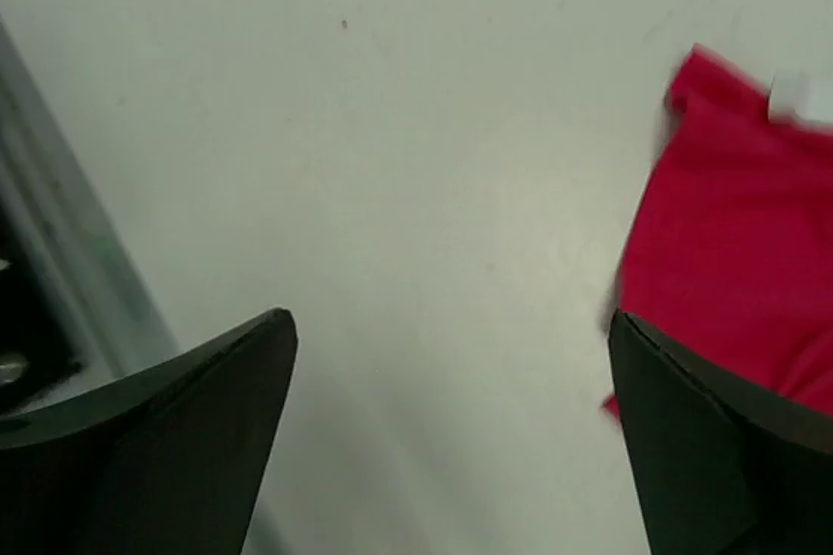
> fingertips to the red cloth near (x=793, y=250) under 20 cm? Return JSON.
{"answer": false}
